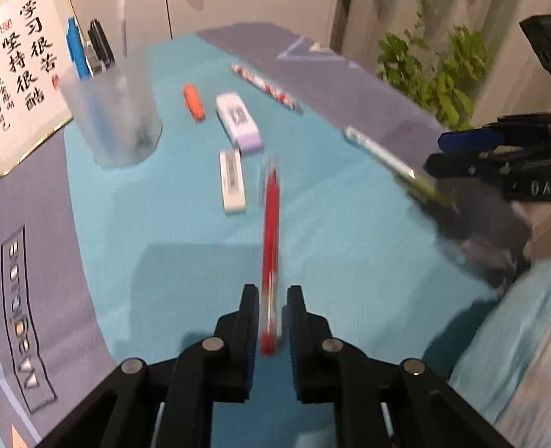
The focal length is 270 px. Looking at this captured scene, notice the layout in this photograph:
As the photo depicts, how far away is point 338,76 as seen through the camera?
0.305 metres

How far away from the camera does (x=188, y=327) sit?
0.138 m

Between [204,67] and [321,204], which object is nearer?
[321,204]

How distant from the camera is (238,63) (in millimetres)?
309

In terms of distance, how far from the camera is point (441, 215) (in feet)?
0.628

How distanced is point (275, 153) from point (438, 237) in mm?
149

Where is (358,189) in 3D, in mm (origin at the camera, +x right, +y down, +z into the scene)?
(65, -27, 200)

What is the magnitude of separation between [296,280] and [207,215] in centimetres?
7.6

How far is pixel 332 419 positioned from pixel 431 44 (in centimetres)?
83.4

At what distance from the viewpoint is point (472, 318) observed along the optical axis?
143mm

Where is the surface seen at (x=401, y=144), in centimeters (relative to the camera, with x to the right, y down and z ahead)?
(12.5, -7.9, 23.6)

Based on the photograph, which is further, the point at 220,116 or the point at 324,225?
the point at 220,116

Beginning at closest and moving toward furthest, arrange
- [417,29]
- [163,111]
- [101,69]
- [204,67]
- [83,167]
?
[101,69]
[83,167]
[163,111]
[204,67]
[417,29]

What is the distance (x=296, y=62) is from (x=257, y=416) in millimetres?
389

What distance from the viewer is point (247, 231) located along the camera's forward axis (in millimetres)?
175

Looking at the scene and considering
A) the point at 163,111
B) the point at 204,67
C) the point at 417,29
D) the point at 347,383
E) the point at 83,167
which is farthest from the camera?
the point at 417,29

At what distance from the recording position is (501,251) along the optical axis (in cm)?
17.4

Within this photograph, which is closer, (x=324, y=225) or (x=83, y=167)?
(x=324, y=225)

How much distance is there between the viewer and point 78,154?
21.3cm

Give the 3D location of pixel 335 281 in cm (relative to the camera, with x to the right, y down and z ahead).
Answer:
(3.7, 3.6, 15.9)

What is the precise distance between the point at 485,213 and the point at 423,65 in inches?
23.48

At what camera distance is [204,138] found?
22.5 cm

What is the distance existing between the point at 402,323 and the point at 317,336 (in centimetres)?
9.1
